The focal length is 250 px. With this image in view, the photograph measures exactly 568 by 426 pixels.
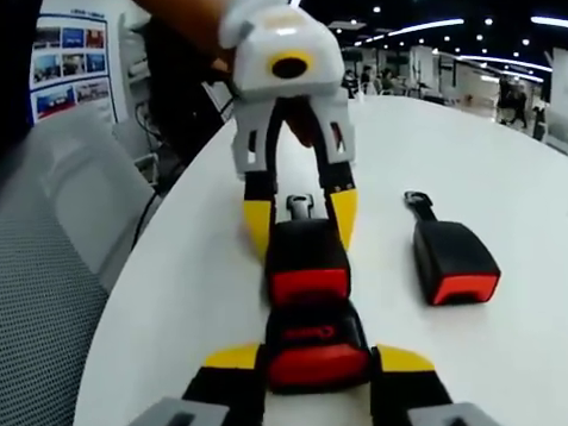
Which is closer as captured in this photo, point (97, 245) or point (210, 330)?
point (210, 330)

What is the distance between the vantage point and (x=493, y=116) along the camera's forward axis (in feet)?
12.603

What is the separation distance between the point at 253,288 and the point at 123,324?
0.111 m

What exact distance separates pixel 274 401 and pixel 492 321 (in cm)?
14.6

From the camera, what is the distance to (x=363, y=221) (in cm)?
23.0

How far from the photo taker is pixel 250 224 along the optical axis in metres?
0.189

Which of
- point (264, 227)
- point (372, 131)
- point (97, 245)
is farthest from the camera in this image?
point (372, 131)

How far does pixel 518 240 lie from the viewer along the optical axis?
170 mm

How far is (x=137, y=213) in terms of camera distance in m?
0.298

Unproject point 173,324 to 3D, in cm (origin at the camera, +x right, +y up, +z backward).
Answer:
(-7.9, -7.5, -15.1)

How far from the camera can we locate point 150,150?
4.955 ft

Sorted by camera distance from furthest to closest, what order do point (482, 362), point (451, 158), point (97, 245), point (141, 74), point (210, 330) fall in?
point (141, 74)
point (451, 158)
point (97, 245)
point (210, 330)
point (482, 362)

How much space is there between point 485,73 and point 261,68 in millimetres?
6531

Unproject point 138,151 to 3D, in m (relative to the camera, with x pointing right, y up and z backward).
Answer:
(-1.130, 0.494, -1.678)

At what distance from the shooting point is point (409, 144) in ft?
1.459

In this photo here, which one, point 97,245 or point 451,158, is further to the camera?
point 451,158

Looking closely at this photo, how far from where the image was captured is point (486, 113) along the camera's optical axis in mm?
3949

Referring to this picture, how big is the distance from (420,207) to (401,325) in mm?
142

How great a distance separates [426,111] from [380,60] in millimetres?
5591

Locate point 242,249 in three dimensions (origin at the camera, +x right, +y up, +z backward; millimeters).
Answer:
(-36, -31, -215)

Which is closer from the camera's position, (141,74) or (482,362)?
(482,362)

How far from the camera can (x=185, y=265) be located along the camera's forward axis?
20.6 centimetres

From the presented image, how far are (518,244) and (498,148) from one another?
0.463 m
